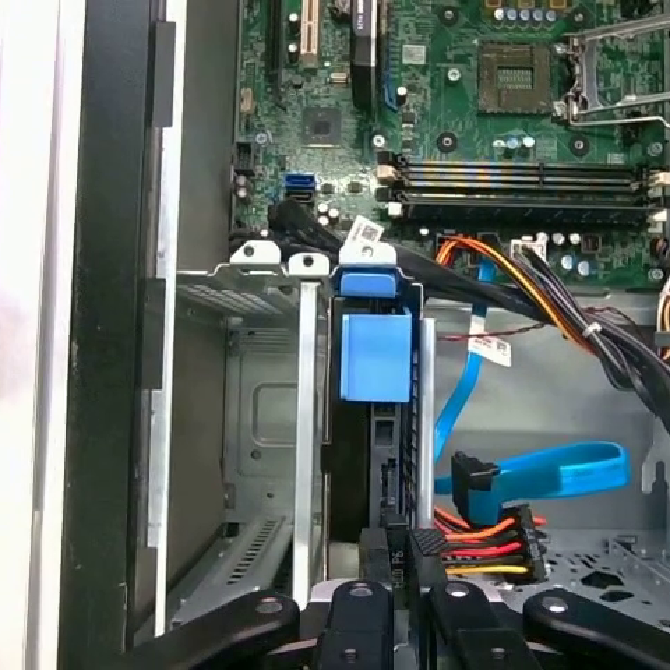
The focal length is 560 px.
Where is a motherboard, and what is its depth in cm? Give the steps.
Position in the image: (412, 115)
Edges: (237, 144), (666, 144)
Apparent size = 666 - 237 = 429 px
Real size ≈ 24.0 cm
Depth = focal length × real size / apparent size = 560 × 24.0 / 429 = 31.3 cm
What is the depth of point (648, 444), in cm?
32.2
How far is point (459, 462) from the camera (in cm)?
19.6
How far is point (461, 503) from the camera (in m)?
0.19
